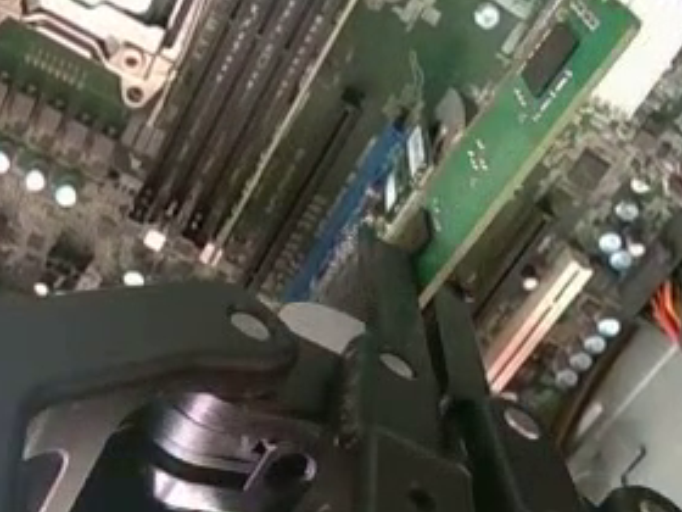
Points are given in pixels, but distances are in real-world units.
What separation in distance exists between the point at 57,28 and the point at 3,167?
5.5cm

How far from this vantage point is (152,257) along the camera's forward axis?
0.377 meters

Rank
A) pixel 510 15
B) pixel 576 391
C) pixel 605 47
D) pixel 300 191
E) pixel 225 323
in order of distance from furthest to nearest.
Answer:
pixel 576 391 > pixel 300 191 > pixel 510 15 > pixel 605 47 > pixel 225 323

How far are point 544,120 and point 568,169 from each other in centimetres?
20.7

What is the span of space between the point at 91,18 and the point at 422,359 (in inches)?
9.41

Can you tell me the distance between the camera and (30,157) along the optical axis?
1.181ft

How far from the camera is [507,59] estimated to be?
1.108 feet

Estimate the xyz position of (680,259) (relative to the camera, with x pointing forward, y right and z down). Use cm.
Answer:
(34.1, 11.9, 0.2)

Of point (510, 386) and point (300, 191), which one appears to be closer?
point (300, 191)

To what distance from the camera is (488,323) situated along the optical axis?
0.382 metres

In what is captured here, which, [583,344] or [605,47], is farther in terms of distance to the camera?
[583,344]

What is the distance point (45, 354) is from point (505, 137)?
9.2 centimetres

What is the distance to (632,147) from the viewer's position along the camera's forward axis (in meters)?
0.349

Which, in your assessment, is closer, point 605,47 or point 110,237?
point 605,47

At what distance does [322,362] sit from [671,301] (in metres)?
0.243

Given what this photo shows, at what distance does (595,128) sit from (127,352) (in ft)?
0.907

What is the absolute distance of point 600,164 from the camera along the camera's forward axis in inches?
13.81

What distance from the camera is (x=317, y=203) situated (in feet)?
1.195

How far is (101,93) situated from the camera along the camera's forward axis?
13.76 inches

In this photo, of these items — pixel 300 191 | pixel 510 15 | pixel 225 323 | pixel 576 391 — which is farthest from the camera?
pixel 576 391

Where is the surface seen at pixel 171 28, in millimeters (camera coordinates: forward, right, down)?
(334, -57, -76)

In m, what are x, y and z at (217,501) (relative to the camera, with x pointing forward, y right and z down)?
(0.111, -0.014, 0.029)

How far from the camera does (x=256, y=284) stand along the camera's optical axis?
37.0 centimetres
